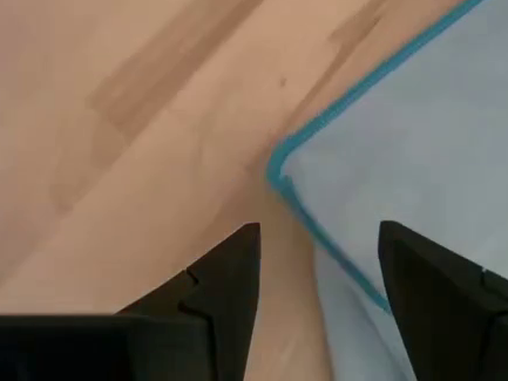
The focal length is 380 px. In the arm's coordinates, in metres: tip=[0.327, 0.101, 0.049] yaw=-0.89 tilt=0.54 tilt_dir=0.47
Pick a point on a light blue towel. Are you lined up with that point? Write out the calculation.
Light blue towel: pixel (487, 147)
Spot straight below the gripper: (288, 236)
Gap right in the image ≈ 0.098 m
Gap up in the image ≈ 0.044 m
Image right, in the arm's axes = (cos(yaw), sin(yaw)) = (cos(-0.89), sin(-0.89)) = (0.629, -0.777)
Image up, in the arm's axes = (-sin(yaw), cos(yaw)) = (0.777, 0.629)
Move = gap right · image right + gap up · image up = 0.098 · (0.629, -0.777) + 0.044 · (0.777, 0.629) = (0.096, -0.048) m
New position = tip + move = (0.327, 0.101) + (0.096, -0.048) = (0.423, 0.053) m
Distance to move = √(0.096² + (-0.048)²) = 0.107 m
Lined up (within 0.02 m)? 0.107 ≥ 0.02, so no
